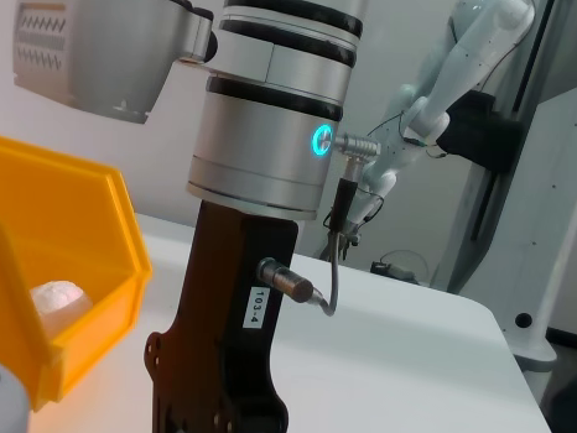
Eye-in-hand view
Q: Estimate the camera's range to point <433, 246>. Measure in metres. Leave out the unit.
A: 2.56
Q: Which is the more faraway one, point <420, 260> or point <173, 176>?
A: point <420, 260>
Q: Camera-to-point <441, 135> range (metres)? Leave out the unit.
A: 2.00
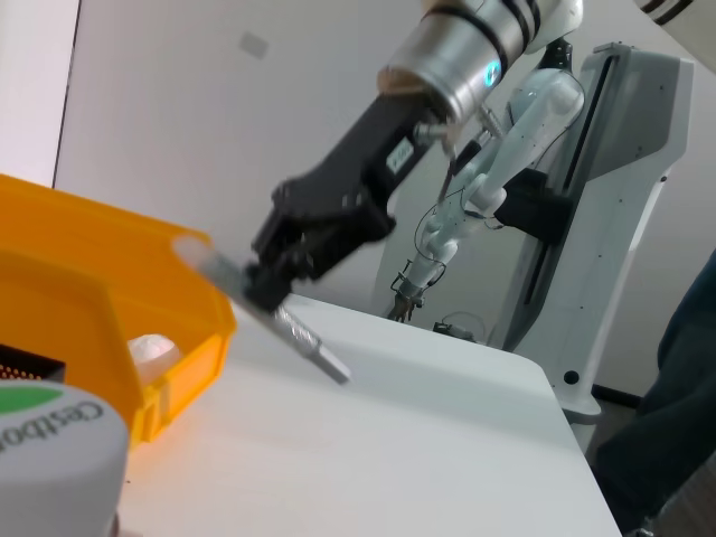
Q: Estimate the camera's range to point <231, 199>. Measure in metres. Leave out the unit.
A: 0.82
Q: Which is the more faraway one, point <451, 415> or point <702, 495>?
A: point <702, 495>
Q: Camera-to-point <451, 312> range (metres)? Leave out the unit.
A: 2.57
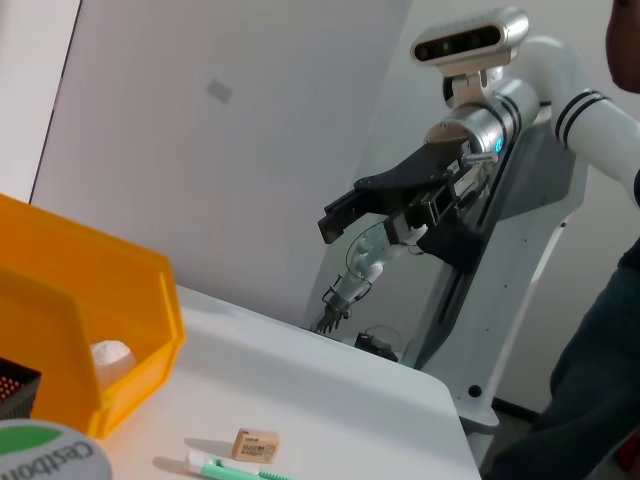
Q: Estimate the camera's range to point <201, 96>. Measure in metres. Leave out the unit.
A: 0.80
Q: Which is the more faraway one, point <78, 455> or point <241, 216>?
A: point <241, 216>
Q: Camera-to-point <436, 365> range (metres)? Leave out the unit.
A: 2.08
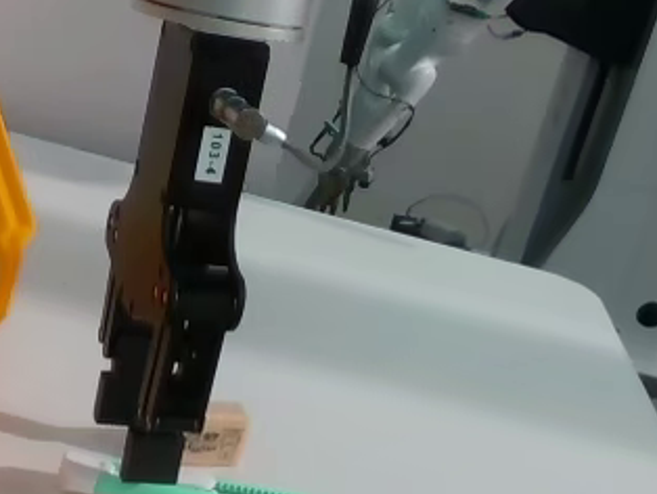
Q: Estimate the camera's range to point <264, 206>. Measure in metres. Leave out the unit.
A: 0.78
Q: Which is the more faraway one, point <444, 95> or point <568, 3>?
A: point <444, 95>
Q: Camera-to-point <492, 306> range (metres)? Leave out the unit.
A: 0.72
